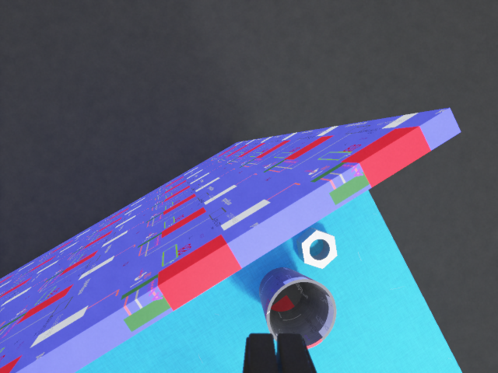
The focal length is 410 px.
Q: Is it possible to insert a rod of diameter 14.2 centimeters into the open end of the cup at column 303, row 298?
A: nope
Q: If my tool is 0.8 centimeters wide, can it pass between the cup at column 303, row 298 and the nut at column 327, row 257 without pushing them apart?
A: yep
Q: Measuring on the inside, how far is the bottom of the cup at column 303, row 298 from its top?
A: 7.1 centimeters
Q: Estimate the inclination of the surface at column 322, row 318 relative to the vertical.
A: 7°
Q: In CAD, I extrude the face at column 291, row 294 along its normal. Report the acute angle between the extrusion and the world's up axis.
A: 0°
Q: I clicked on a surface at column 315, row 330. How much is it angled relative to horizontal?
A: 83°
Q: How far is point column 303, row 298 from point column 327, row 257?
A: 5.6 centimeters
